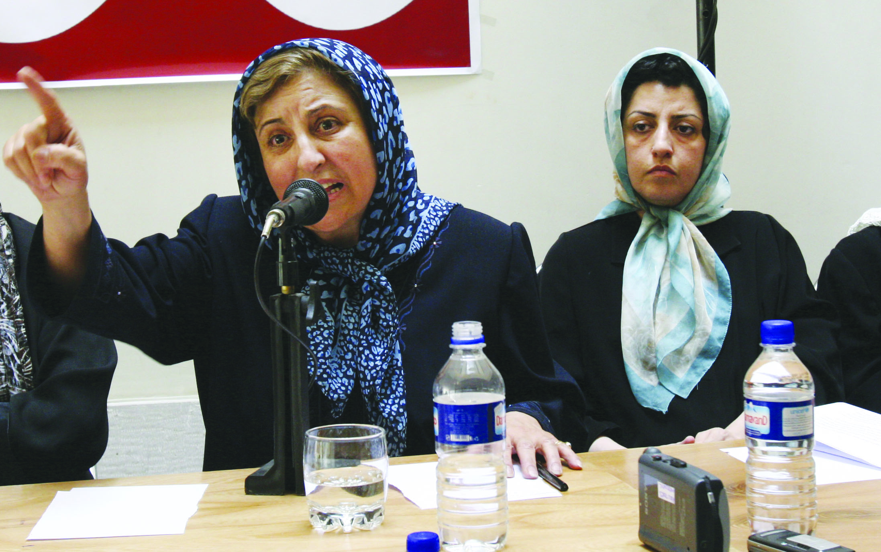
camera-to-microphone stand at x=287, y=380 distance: 1.17 metres.
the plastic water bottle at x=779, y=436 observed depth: 1.00 metres.
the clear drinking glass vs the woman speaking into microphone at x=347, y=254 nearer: The clear drinking glass.
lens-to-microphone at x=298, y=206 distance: 1.12 metres.
